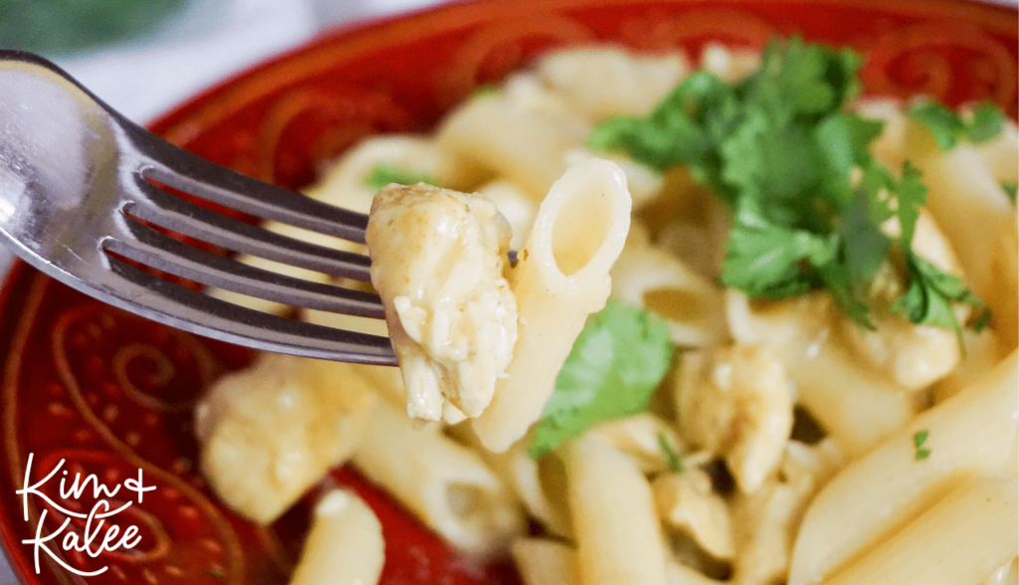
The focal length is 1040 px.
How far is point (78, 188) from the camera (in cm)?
14.8
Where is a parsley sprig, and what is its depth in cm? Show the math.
Location: (797, 181)
Edges: (678, 87), (980, 303)
Apparent size = √((980 - 678)² + (303 - 87)²) = 371 px
Physical size ≈ 7.1 cm
Depth = focal length × physical size / apparent size = 1040 × 7.1 / 371 = 19.9 cm
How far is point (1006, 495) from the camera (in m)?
0.159
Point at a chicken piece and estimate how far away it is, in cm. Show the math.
Location: (443, 295)
Edges: (423, 183), (462, 418)
Apparent size = √((462 - 423)² + (418 - 183)²) = 238 px
Physical size ≈ 3.1 cm
Depth = focal length × physical size / apparent size = 1040 × 3.1 / 238 = 13.5 cm
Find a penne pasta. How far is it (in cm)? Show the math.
Location: (557, 292)
Edges: (497, 451), (606, 161)
Apparent size = √((606 - 497)² + (451 - 161)²) = 310 px
Physical size ≈ 4.2 cm
Depth = focal length × physical size / apparent size = 1040 × 4.2 / 310 = 14.1 cm
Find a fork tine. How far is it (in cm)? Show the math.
Location: (242, 321)
Edges: (119, 289), (394, 362)
Apparent size = √((394 - 119)² + (362 - 289)²) = 285 px
Physical size ≈ 4.1 cm
Depth = focal length × physical size / apparent size = 1040 × 4.1 / 285 = 15.0 cm
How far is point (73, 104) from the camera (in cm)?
14.9
